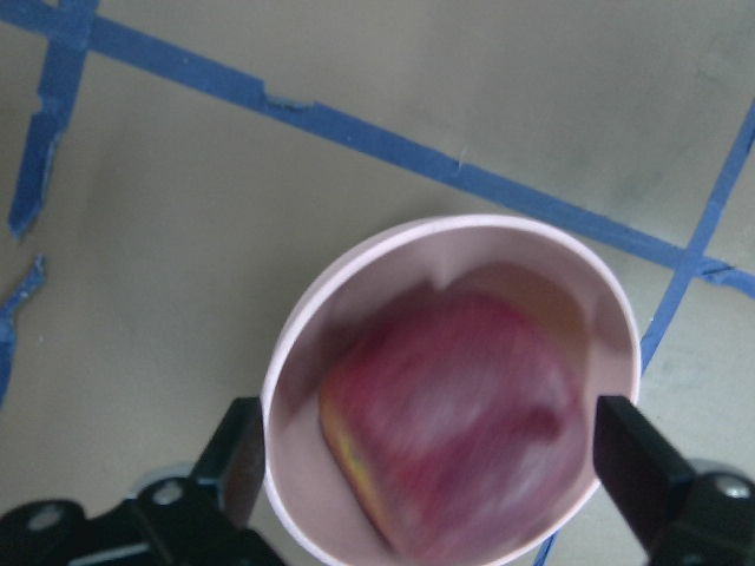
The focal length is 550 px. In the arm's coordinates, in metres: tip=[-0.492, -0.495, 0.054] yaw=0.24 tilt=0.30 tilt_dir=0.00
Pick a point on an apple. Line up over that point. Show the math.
Apple: at (454, 429)
Spot straight below the gripper: (426, 414)
Gap right in the picture ~ 0.006 m
Gap up in the picture ~ -0.005 m
Picture right, in the arm's axes = (cos(yaw), sin(yaw)) = (cos(0.24), sin(0.24)) = (0.971, 0.238)
Picture up, in the arm's axes = (-sin(yaw), cos(yaw)) = (-0.238, 0.971)
Move = gap right * picture right + gap up * picture up = 0.006 * (0.971, 0.238) + (-0.005) * (-0.238, 0.971) = (0.007, -0.003) m
Goal = tip + move = (-0.492, -0.495) + (0.007, -0.003) = (-0.485, -0.498) m
Distance to move = sqrt(0.007**2 + (-0.003)**2) = 0.008 m
Lined up to begin with (within 0.02 m)? 0.008 < 0.02, so yes
